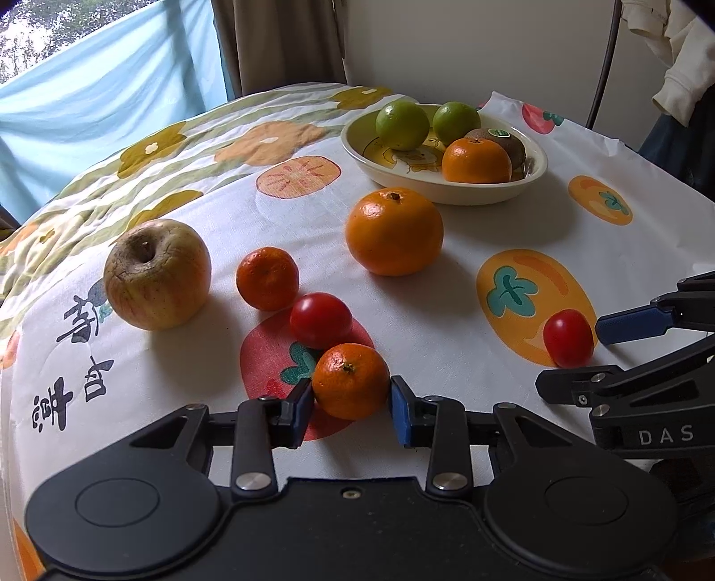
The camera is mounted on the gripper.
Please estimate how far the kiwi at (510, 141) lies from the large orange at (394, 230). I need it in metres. 0.180 metres
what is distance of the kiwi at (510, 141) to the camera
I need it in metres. 0.256 metres
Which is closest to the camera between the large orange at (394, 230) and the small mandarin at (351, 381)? the small mandarin
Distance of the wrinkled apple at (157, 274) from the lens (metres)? 0.163 metres
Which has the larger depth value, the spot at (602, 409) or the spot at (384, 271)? the spot at (384, 271)
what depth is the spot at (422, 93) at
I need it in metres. 1.008 metres
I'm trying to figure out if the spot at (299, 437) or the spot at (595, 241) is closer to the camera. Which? the spot at (299, 437)
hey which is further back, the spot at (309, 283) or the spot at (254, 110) the spot at (254, 110)
